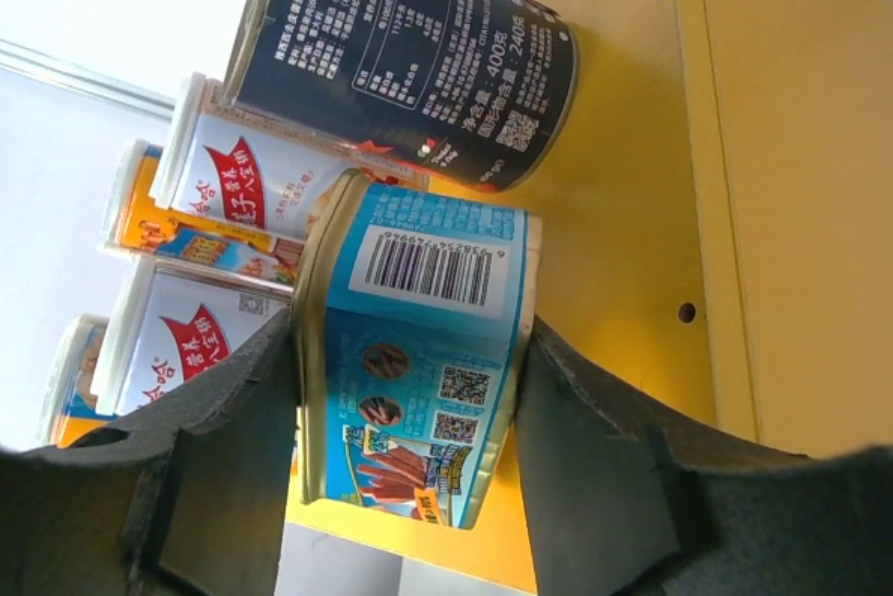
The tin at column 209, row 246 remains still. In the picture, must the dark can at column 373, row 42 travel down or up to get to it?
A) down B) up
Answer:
A)
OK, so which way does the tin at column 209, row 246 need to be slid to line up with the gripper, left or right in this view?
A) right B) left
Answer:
A)
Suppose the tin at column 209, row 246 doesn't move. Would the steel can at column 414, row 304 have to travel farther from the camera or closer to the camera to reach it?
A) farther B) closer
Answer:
A)
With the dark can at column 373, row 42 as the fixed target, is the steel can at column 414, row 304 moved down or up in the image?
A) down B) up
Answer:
B)
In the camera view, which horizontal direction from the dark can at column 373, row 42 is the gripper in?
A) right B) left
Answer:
A)
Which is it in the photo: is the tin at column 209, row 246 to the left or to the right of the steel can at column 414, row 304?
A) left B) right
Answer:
A)
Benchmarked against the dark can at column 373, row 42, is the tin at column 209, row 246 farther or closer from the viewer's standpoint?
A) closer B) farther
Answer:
B)
